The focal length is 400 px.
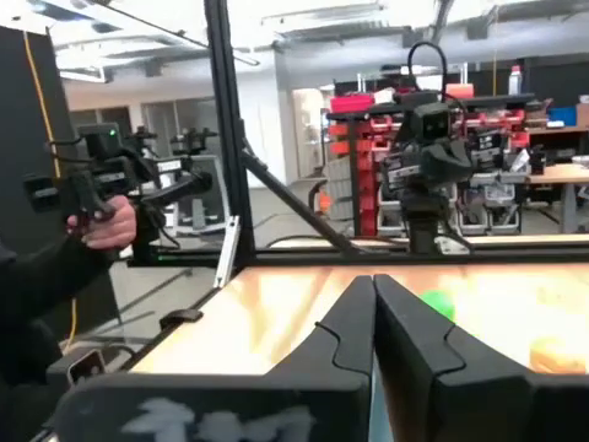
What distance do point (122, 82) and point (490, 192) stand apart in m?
4.488

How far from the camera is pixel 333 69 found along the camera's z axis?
4.707m

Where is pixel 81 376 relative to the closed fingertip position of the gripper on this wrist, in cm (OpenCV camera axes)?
(-23.8, 14.1, 31.9)

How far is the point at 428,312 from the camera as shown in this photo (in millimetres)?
77

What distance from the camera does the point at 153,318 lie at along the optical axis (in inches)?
100.53

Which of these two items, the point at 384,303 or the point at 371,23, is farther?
the point at 371,23

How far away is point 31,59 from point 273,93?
3.050 metres

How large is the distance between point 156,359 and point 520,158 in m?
2.060

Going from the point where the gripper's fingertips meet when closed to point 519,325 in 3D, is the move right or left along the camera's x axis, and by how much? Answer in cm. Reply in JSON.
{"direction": "right", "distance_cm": 26.3}

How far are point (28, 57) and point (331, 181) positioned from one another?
70.51 inches

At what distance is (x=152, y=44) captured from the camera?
15.602ft

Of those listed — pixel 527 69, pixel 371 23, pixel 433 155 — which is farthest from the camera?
pixel 371 23

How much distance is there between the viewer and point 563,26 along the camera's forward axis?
3844mm

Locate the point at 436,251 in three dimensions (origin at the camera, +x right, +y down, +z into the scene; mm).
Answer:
(267, 56, 726)

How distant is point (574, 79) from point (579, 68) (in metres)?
0.110

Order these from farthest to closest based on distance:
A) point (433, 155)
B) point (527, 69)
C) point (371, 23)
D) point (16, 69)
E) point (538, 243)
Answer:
point (371, 23) → point (527, 69) → point (16, 69) → point (538, 243) → point (433, 155)

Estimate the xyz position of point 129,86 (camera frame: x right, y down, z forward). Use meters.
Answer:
(-1.948, -1.599, 4.921)

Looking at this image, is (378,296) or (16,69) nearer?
(378,296)

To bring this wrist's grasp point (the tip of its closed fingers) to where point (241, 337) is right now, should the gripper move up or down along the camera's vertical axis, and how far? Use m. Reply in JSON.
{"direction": "down", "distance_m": 0.136}

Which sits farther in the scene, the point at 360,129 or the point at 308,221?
the point at 360,129

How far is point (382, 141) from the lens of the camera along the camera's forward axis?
8.173 ft

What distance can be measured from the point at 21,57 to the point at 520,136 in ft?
8.150

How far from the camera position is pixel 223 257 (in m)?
0.758

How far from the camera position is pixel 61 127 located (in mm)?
2147

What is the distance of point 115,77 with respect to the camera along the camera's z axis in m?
4.937

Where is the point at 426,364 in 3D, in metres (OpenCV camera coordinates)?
(0.020, 0.022, 0.059)

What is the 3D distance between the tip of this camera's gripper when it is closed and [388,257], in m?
0.651
